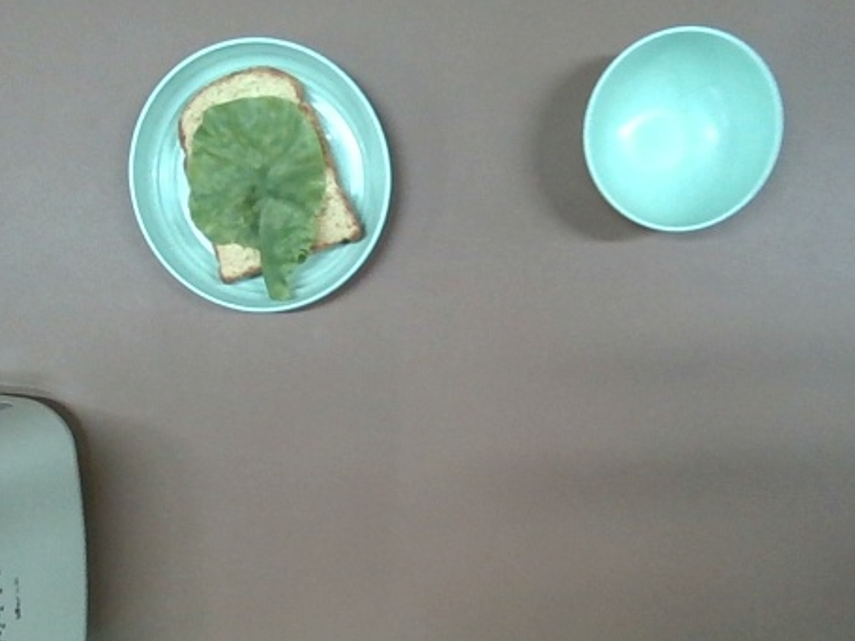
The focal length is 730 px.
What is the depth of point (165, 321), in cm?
59.2
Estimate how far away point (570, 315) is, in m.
0.578
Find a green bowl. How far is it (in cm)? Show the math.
Position in the image: (685, 111)
Edge pixels: (683, 27), (683, 231)
Size in pixels = 231 - 27 = 204 px
Real size ≈ 13.5 cm
Depth = focal length * real size / size in pixels = 730 * 13.5 / 204 = 48.3 cm
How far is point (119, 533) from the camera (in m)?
0.631
